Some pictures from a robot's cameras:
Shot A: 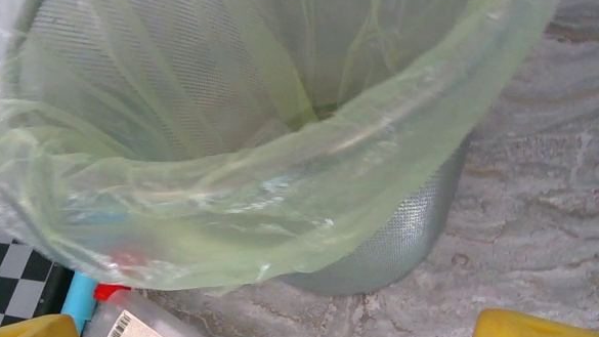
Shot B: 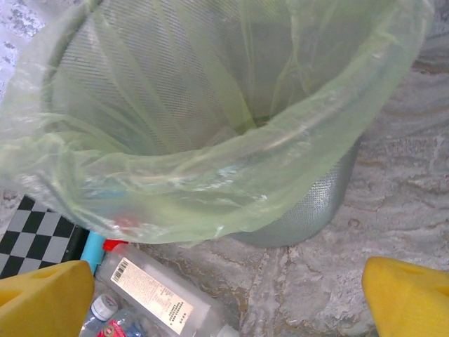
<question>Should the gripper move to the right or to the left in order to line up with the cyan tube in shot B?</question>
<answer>Left.</answer>
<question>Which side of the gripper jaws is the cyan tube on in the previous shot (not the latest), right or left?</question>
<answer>Left.</answer>
